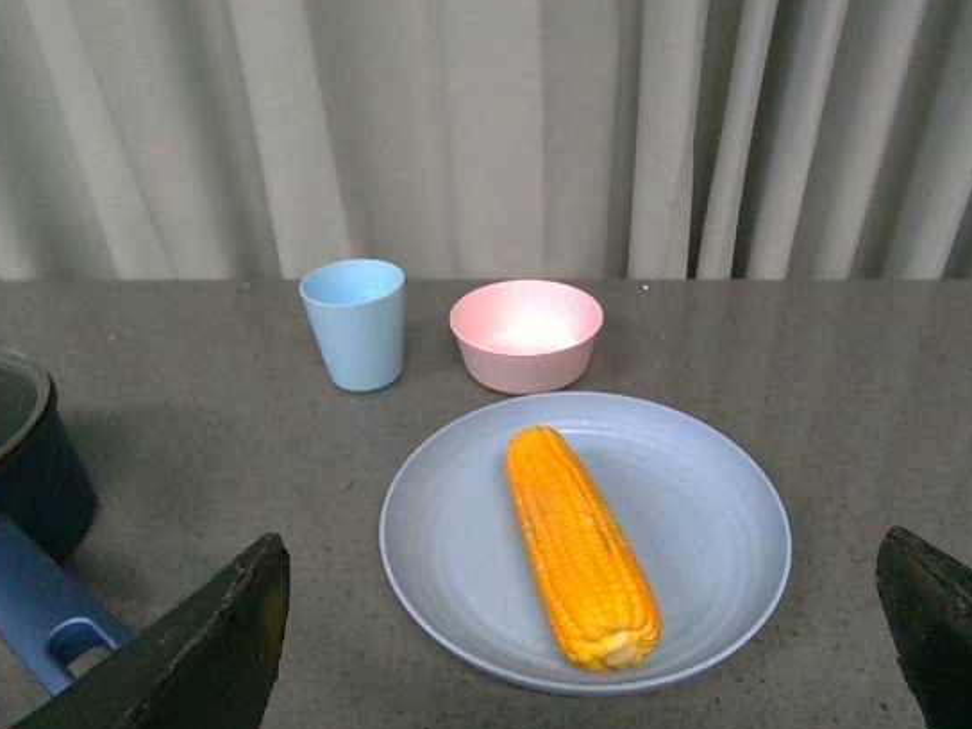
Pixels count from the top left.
Hit the plate near (701, 526) sideways toward the nearest side edge of the frame. Which way is that, left or right?
Right.
If the image centre were the origin and the x-axis pointed right, would the plate near (701, 526)'s x value be negative or positive?
Positive.
